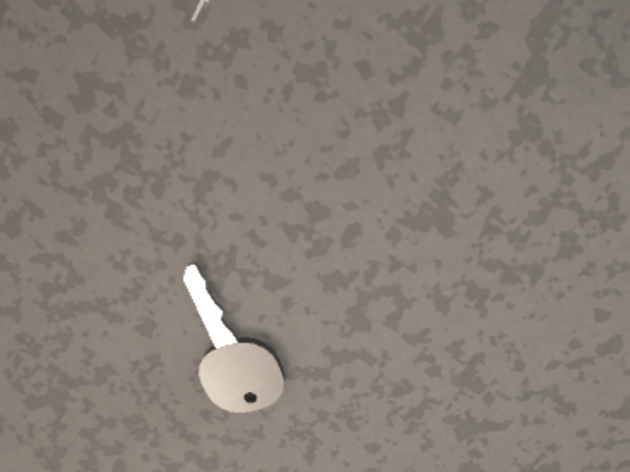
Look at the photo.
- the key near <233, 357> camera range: 19 cm
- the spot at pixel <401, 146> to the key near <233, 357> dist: 8 cm
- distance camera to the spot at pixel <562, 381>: 19 cm
